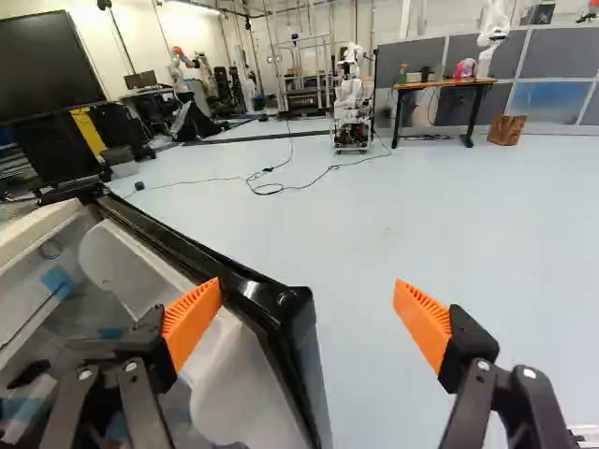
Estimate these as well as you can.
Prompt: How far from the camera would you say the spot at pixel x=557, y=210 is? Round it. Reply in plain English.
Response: The spot at pixel x=557, y=210 sits about 1.6 m away.

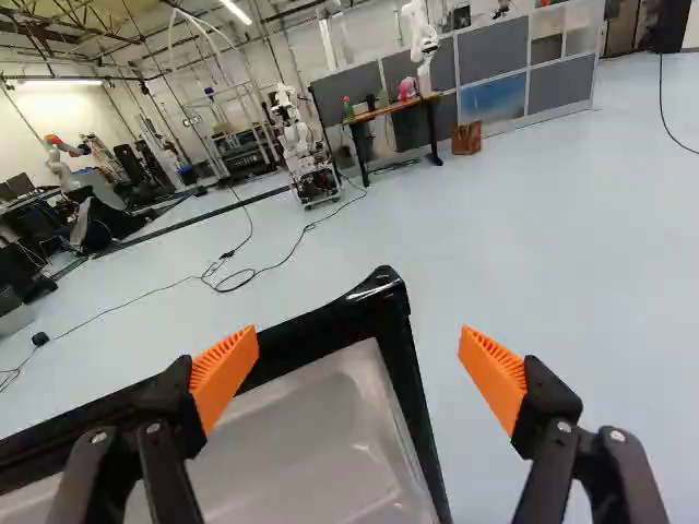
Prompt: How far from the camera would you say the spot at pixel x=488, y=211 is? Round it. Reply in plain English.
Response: The spot at pixel x=488, y=211 sits about 1.9 m away.

